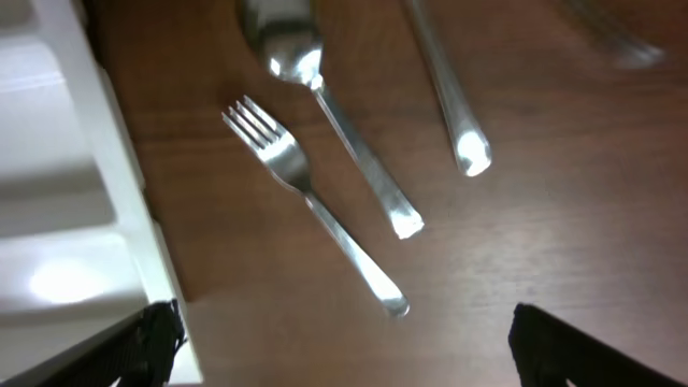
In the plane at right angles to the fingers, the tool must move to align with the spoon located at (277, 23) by 0.04 m to the left and 0.08 m up.
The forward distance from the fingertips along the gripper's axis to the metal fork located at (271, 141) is 0.15 m.
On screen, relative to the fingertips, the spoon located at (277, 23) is higher.
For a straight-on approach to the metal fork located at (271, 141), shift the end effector 0.05 m to the left and 0.01 m up.
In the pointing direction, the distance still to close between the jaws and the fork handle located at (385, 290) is 0.14 m.
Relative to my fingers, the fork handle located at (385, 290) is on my right.
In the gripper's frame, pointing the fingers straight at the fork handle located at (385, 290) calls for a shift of 0.03 m to the right and 0.11 m down.
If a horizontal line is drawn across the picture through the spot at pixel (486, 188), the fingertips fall below it.
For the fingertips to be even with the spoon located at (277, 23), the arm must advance 0.16 m.
